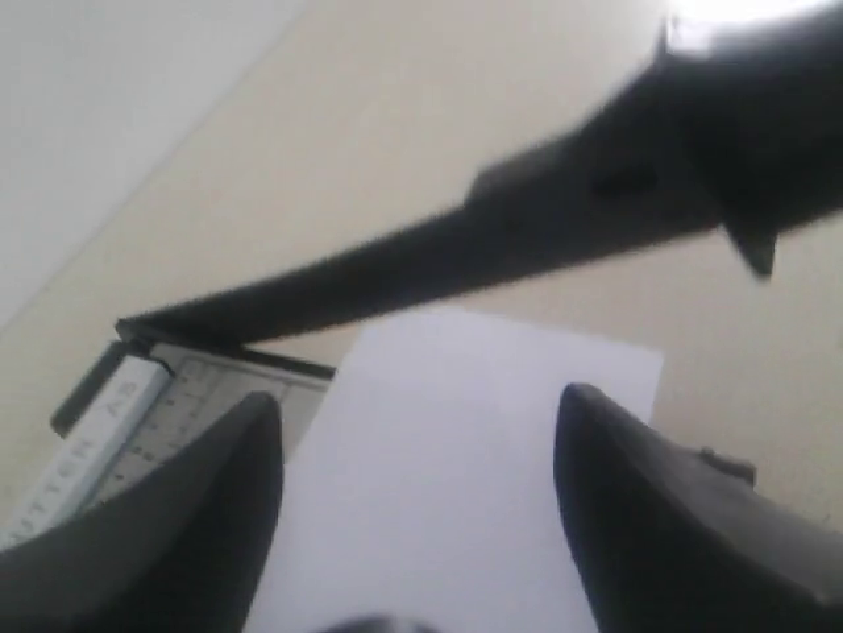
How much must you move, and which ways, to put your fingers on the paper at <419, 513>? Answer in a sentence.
The fingertips will meet the paper at <419, 513> after a gripper-frame move of 0.1 cm left, 6.2 cm down and 6.1 cm forward.

